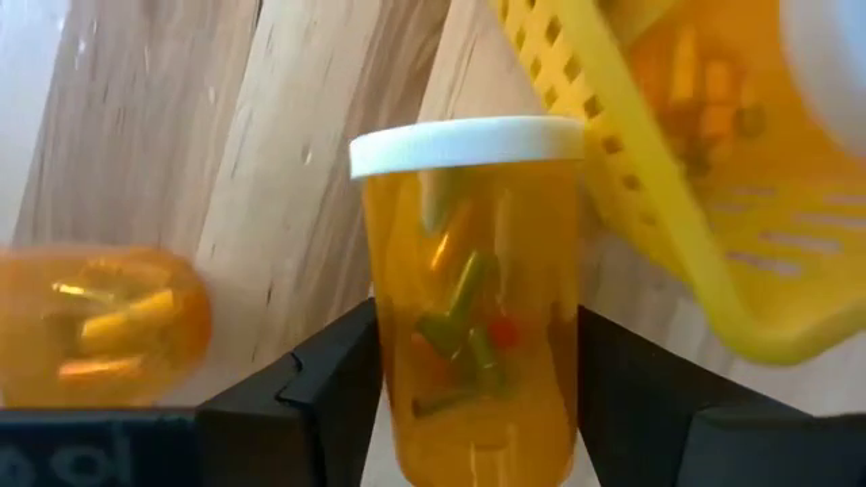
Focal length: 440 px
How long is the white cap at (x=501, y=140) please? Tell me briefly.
Maybe 40 millimetres.
